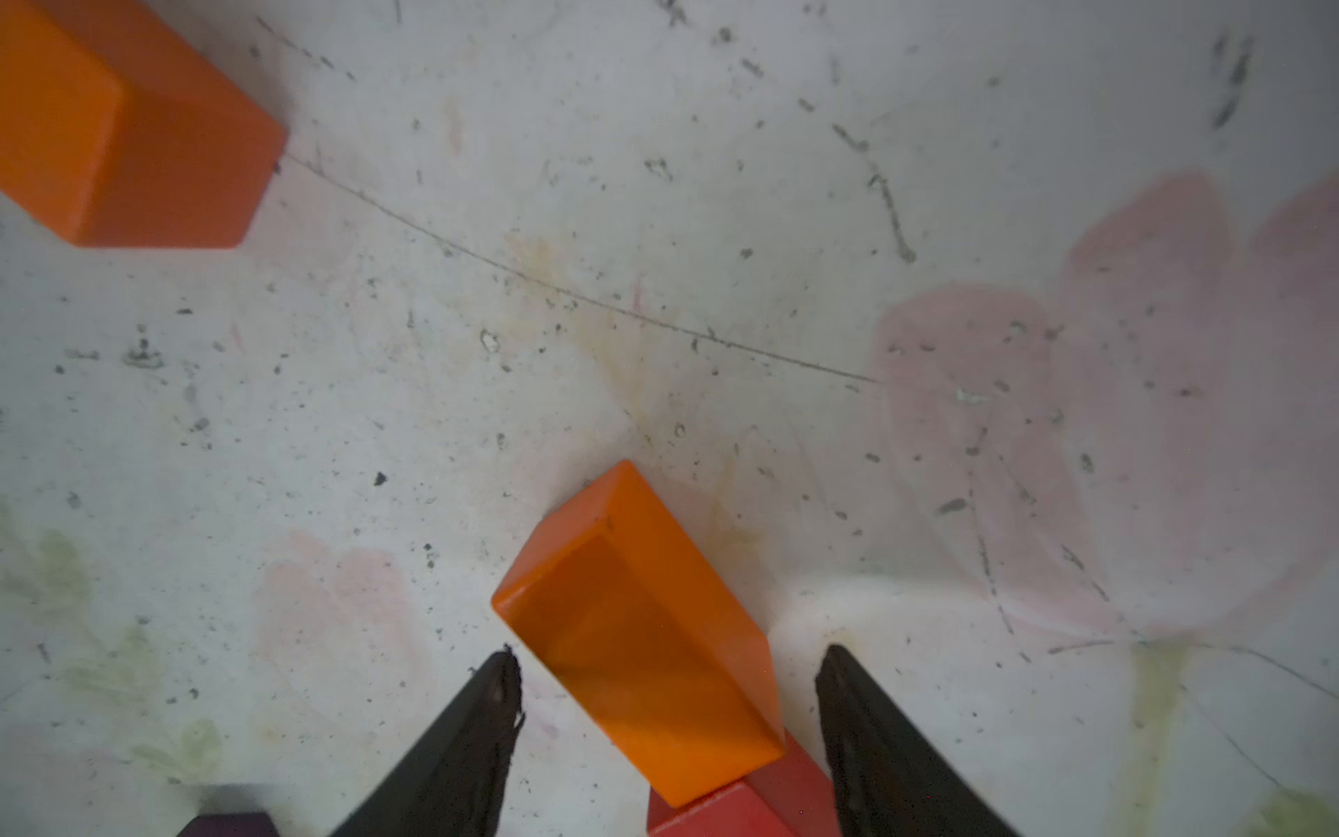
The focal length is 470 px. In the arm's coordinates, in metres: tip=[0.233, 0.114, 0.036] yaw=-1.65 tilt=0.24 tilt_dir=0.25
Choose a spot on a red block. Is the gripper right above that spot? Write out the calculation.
Red block: pixel (774, 803)
Going straight down, the gripper lands at: (665, 680)
Gap right in the image ~ 0.025 m
Gap up in the image ~ -0.031 m
Image right, in the arm's axes = (cos(yaw), sin(yaw)) = (cos(-1.65), sin(-1.65)) = (-0.079, -0.997)
Image up, in the arm's axes = (-sin(yaw), cos(yaw)) = (0.997, -0.079)
Move = gap right * image right + gap up * image up = 0.025 * (-0.079, -0.997) + (-0.031) * (0.997, -0.079) = (-0.033, -0.022) m
New position = tip + move = (0.233, 0.114) + (-0.033, -0.022) = (0.200, 0.092) m
Distance to move = sqrt((-0.033)**2 + (-0.022)**2) = 0.040 m
Lined up (within 0.02 m)? 0.040 >= 0.02, so no
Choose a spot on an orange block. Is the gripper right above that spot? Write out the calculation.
Orange block: pixel (141, 149)
Going straight down, the gripper lands at: (665, 680)
Gap right in the image ~ -0.087 m
Gap up in the image ~ 0.092 m
Image right, in the arm's axes = (cos(yaw), sin(yaw)) = (cos(-1.65), sin(-1.65)) = (-0.079, -0.997)
Image up, in the arm's axes = (-sin(yaw), cos(yaw)) = (0.997, -0.079)
Move = gap right * image right + gap up * image up = -0.087 * (-0.079, -0.997) + 0.092 * (0.997, -0.079) = (0.099, 0.079) m
New position = tip + move = (0.233, 0.114) + (0.099, 0.079) = (0.332, 0.193) m
Distance to move = sqrt(0.099**2 + 0.079**2) = 0.127 m
Lined up (within 0.02 m)? 0.127 >= 0.02, so no
